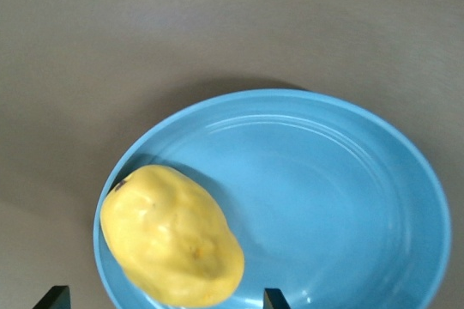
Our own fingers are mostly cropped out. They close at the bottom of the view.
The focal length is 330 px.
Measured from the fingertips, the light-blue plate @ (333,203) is 11 centimeters away.
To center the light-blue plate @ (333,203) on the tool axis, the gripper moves 10 centimeters to the right and 4 centimeters up.
